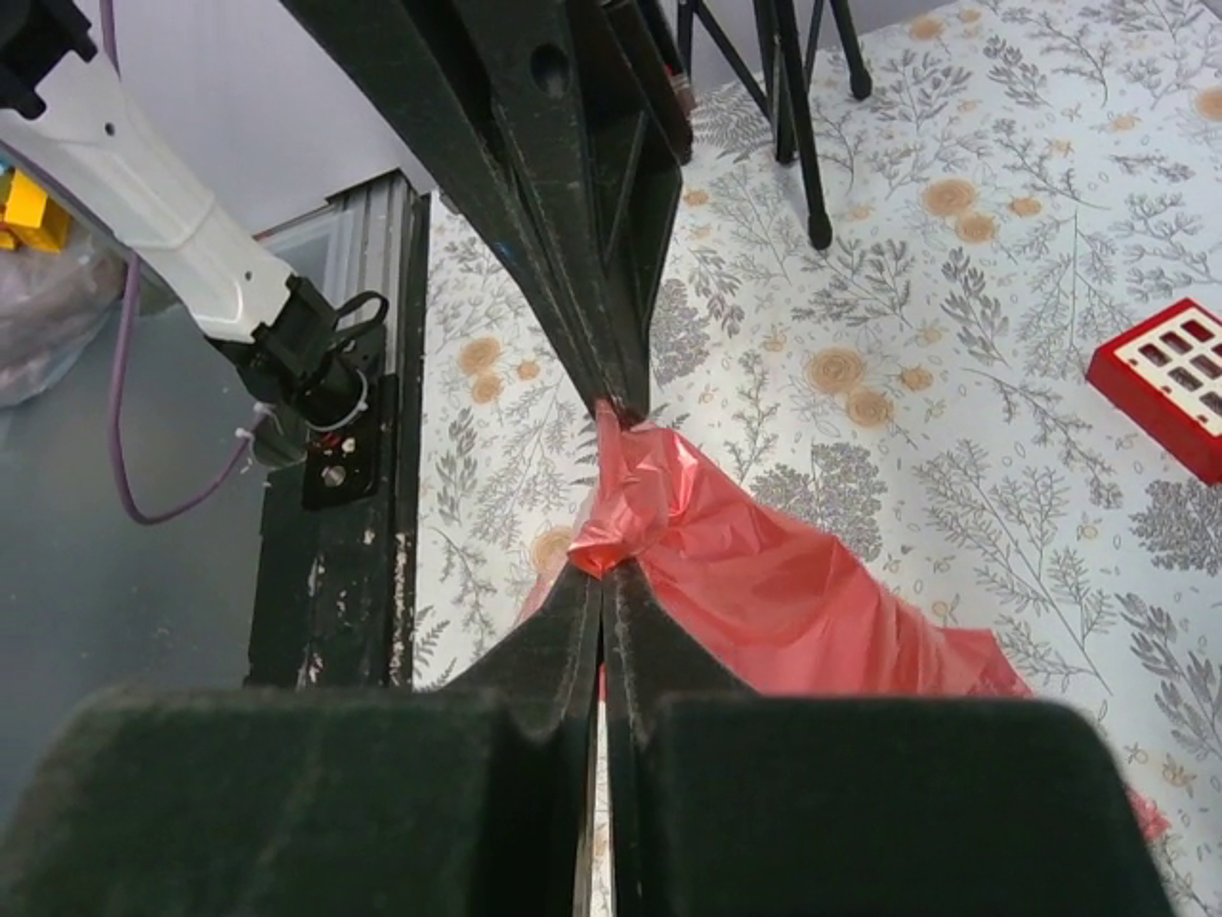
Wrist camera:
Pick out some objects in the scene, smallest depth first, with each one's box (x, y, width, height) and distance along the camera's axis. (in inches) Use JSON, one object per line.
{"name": "red plastic crate", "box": [1086, 300, 136, 185], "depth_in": 17.0}
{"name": "black tripod", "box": [678, 0, 195, 250], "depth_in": 22.0}
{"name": "yellow toy block", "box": [2, 170, 69, 82], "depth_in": 30.9}
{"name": "clear plastic bag", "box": [0, 225, 124, 184], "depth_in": 32.1}

